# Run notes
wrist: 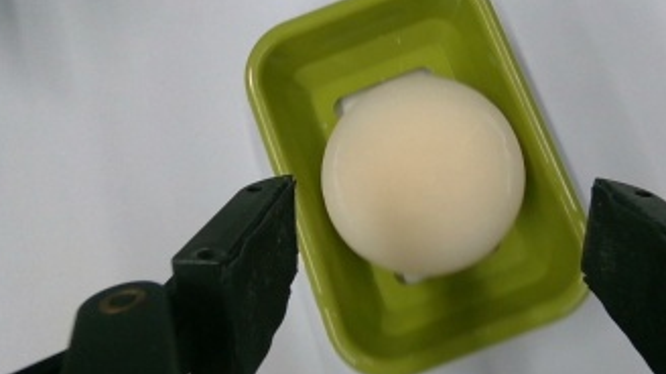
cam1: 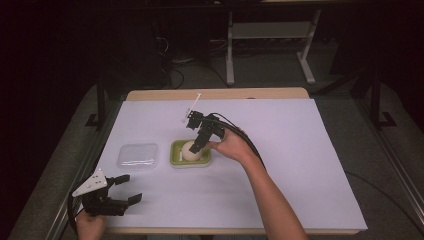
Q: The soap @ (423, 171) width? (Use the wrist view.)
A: It measures about 6.5 centimetres.
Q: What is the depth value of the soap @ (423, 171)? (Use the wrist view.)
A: Around 13.8 centimetres.
